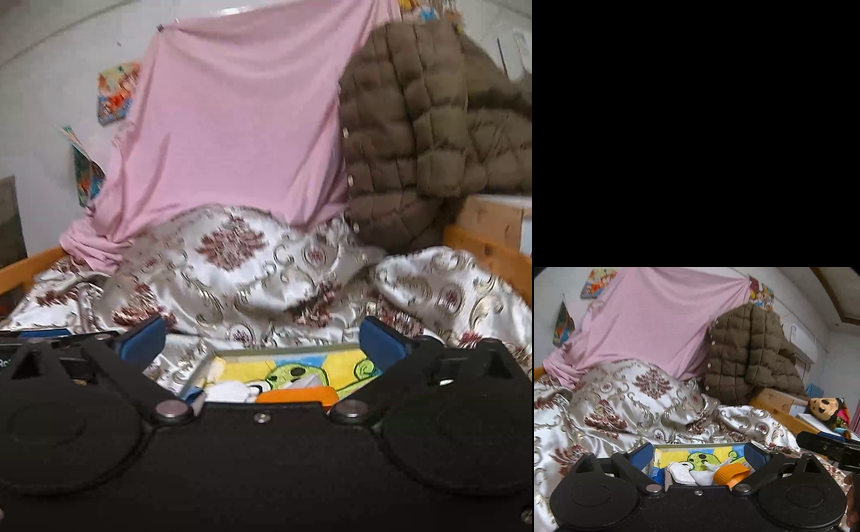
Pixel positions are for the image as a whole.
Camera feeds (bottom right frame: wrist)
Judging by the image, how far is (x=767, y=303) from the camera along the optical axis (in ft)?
3.881

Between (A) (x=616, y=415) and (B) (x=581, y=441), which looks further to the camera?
(A) (x=616, y=415)

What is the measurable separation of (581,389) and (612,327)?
0.485 metres

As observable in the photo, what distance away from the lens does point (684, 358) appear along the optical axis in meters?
1.031

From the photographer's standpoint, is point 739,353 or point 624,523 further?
point 739,353

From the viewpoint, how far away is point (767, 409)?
2.312 ft

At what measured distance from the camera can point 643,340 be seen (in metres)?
0.866

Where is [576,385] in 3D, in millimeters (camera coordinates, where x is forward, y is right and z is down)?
(571, -617, -108)

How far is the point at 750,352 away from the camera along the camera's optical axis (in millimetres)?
769

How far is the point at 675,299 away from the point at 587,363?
0.724 meters

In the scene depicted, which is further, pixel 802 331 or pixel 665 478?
pixel 802 331

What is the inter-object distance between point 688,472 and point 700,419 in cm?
29.9

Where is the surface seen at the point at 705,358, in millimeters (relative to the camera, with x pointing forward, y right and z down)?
(1119, 44, -373)

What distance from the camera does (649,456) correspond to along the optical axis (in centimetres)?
12.9

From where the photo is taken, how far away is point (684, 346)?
1.021 m

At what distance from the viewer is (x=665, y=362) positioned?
987 millimetres

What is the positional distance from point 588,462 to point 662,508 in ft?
0.210
